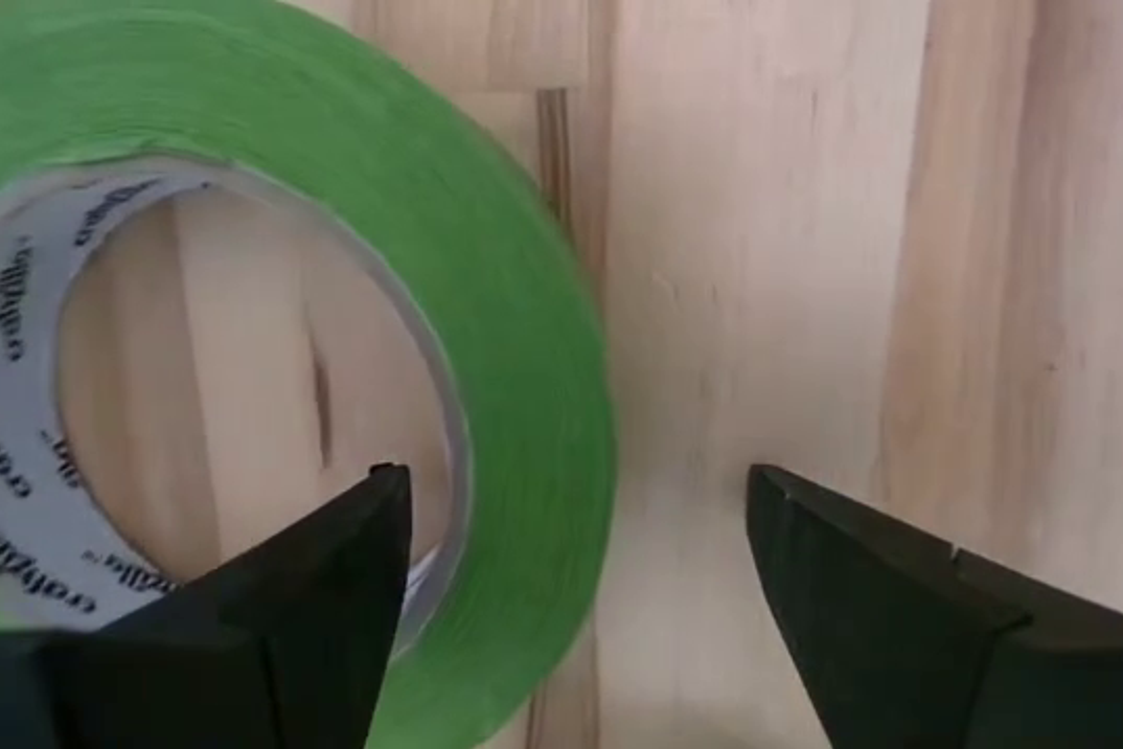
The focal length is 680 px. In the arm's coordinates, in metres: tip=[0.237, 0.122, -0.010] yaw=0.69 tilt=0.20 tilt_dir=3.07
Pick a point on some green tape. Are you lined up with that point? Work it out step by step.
Green tape: pixel (475, 250)
Spot straight below the gripper: (587, 501)
Offset right in the image ≈ -0.012 m
Offset up in the image ≈ 0.040 m
Image right, in the arm's axes = (cos(yaw), sin(yaw)) = (cos(0.69), sin(0.69)) = (0.771, 0.637)
Image up, in the arm's axes = (-sin(yaw), cos(yaw)) = (-0.637, 0.771)
Move = offset right × image right + offset up × image up = -0.012 × (0.771, 0.637) + 0.040 × (-0.637, 0.771) = (-0.035, 0.023) m
New position = tip + move = (0.237, 0.122) + (-0.035, 0.023) = (0.202, 0.145) m
Length of the move = √((-0.035)² + 0.023²) = 0.042 m
Lined up (within 0.02 m)? 0.042 ≥ 0.02, so no
